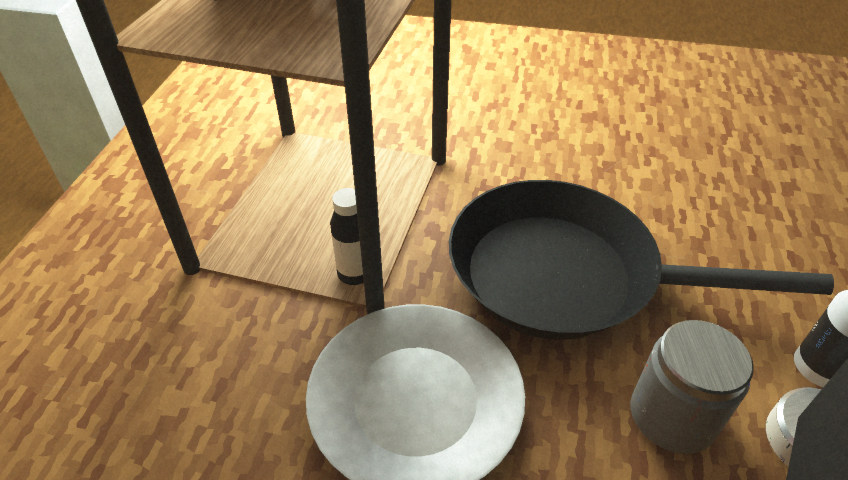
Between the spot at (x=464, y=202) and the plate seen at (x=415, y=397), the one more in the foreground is the plate seen at (x=415, y=397).
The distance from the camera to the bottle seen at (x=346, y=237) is 0.68 m.
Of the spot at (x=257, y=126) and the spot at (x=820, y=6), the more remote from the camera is the spot at (x=820, y=6).
